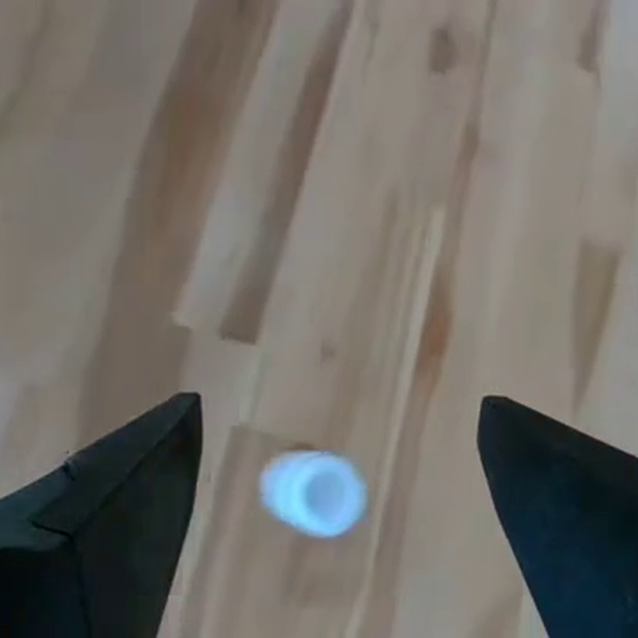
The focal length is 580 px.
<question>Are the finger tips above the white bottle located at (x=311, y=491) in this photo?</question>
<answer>yes</answer>
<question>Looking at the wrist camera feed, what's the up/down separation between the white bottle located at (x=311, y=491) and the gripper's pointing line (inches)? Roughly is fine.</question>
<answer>down by 4</answer>
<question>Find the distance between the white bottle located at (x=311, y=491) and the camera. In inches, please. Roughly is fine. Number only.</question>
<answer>10</answer>
